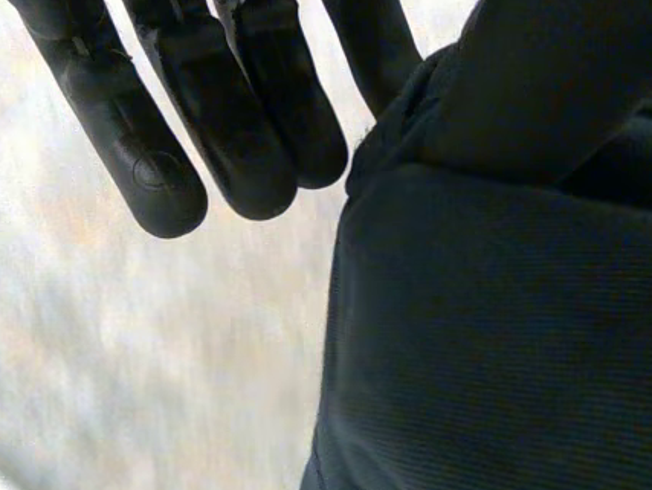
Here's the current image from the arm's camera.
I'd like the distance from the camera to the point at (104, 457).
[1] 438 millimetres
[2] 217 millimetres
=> [1]
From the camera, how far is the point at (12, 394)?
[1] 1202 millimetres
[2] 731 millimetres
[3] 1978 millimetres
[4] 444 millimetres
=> [4]
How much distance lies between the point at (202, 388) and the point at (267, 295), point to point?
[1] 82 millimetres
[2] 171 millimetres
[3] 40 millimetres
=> [1]
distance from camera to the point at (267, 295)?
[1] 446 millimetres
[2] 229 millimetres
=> [1]
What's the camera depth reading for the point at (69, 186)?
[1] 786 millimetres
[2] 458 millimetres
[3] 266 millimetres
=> [2]
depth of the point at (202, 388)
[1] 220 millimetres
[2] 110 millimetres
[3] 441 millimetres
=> [3]
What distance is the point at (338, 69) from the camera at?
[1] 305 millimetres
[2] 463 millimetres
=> [2]
